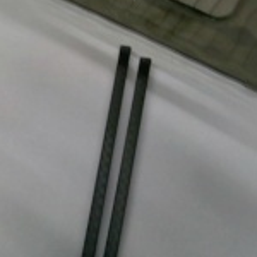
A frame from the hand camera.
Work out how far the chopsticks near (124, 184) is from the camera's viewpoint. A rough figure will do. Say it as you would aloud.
One hundred sixty-four millimetres.
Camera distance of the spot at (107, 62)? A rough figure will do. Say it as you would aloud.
One hundred ninety-eight millimetres.
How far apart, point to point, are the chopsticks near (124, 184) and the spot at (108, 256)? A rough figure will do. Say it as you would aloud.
Thirty-one millimetres.
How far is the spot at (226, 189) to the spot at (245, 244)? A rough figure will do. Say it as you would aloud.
Twenty-three millimetres.
